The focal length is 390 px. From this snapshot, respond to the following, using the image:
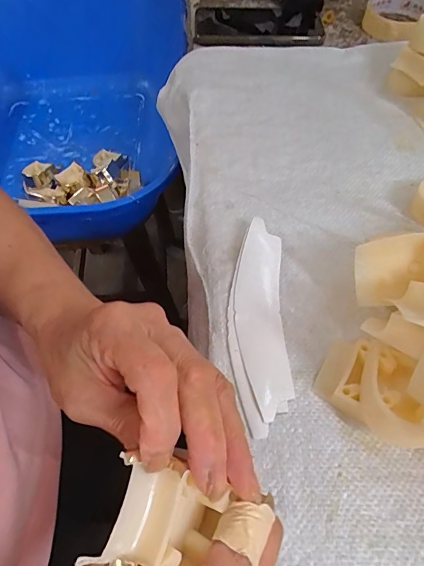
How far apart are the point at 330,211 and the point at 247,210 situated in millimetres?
72

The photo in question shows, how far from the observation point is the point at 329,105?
0.434m

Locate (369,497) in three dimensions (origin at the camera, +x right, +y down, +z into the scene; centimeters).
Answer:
(9.3, 12.7, 23.2)

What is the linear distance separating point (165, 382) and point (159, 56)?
807 millimetres

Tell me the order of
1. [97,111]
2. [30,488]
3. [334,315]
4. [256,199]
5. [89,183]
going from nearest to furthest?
[30,488]
[334,315]
[256,199]
[89,183]
[97,111]

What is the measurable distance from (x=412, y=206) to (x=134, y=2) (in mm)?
724

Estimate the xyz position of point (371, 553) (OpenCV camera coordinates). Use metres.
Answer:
(0.088, 0.149, 0.217)

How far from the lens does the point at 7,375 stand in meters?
0.258

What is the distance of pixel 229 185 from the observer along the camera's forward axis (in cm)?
36.3

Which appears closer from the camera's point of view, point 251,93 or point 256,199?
point 256,199

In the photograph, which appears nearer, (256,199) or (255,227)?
(255,227)

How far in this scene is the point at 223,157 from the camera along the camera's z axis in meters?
0.384

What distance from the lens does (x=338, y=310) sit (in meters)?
0.297

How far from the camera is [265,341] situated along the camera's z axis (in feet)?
0.921

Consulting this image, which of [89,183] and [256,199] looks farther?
[89,183]

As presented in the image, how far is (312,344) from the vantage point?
0.937 ft

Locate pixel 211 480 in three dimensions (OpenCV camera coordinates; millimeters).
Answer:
(0, 78, 154)

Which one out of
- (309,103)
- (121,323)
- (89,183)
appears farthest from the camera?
(89,183)

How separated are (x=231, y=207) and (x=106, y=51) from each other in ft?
2.303

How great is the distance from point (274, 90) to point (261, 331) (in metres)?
0.301

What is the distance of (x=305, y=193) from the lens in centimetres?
35.7

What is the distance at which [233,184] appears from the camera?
0.363 meters

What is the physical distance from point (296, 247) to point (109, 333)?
0.672ft
